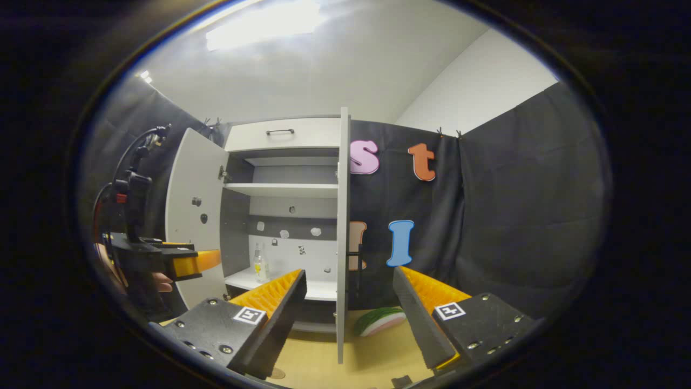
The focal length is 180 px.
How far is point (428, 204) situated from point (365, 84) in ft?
6.449

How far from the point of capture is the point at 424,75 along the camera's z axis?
153.8 cm

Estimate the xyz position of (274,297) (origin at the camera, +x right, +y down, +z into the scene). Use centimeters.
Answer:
(-4.8, 7.6, 9.1)

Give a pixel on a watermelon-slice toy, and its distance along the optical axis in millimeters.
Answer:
[380,320], 638 millimeters

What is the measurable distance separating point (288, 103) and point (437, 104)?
6.673 ft

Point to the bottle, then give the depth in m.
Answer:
(261, 263), 0.609 m

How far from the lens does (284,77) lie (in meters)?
1.570

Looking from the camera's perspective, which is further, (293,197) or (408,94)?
(408,94)

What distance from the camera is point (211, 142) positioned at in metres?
0.448

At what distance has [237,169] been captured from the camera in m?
0.659

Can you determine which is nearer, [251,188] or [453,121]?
[251,188]

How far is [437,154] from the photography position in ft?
3.449

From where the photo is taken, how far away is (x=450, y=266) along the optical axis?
92.2 centimetres

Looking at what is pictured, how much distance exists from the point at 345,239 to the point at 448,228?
0.930m

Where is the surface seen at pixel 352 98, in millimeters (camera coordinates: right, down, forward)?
(94, -1634, 2119)

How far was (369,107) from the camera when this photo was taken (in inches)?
92.17

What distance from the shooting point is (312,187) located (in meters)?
0.576

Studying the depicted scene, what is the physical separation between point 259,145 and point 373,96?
2.190 meters

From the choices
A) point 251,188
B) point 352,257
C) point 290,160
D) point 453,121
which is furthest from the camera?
point 453,121

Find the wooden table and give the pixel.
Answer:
[372, 356]
